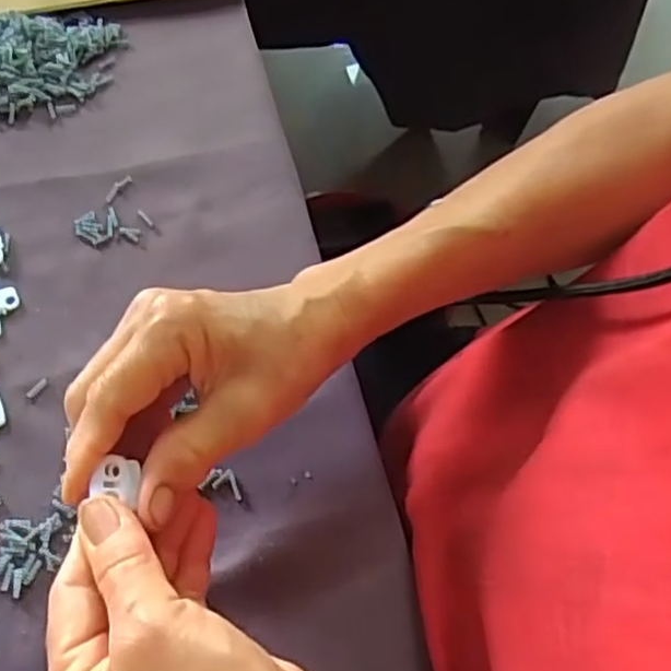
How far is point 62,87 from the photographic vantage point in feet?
1.386

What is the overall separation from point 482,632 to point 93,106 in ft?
1.100

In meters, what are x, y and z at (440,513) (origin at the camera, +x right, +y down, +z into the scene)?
(0.043, 0.077, 0.356)

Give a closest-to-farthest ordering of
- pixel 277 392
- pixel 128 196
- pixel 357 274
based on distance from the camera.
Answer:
pixel 277 392, pixel 357 274, pixel 128 196

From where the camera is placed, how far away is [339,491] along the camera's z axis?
0.362 metres

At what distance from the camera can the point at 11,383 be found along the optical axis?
0.355m

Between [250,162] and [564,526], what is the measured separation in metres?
0.242

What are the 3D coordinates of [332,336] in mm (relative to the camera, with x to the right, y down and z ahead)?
(-3, -1, 303)

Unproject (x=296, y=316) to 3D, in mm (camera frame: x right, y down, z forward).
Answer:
(-16, -8, 299)

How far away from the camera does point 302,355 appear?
29.4 centimetres

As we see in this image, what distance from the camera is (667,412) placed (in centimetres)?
29.1

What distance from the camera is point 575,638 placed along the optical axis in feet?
0.925

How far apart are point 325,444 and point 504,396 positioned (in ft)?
0.273

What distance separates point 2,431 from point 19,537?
0.166ft

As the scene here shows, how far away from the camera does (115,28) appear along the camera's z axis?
447 mm

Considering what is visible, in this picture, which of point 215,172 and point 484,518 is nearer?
point 484,518

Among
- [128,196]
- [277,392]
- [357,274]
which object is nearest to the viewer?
[277,392]

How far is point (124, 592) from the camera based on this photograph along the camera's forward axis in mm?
232

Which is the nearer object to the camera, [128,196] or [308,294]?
[308,294]

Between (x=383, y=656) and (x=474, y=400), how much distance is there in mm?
118

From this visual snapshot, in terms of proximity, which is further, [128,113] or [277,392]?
[128,113]

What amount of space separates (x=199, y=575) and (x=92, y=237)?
19.0 cm

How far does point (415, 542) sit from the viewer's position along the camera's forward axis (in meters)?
0.359
